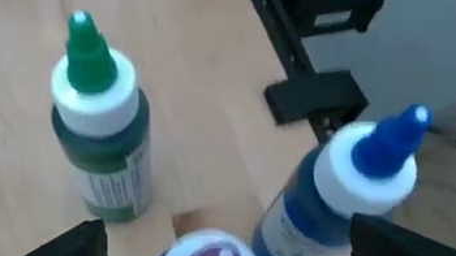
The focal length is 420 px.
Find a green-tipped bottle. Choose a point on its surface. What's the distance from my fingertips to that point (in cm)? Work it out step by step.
Where the fingertips would meet: at (226, 228), depth: about 11.0 cm
Green-tipped bottle: at (100, 104), depth: about 12.1 cm
Forward = object depth - fingertip depth = 12.1 - 11.0 = 1.1 cm
Right of the fingertips: about -3.5 cm
Down from the fingertips: about -3.3 cm
Total distance = sqrt(forward^2 + right^2 + down^2) = sqrt(1.1^2 + (-3.5)^2 + (-3.3)^2) = 4.9 cm
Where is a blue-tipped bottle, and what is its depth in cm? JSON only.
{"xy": [356, 174], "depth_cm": 11.6}
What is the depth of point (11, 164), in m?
0.212
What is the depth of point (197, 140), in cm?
22.5
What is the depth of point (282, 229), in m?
0.159
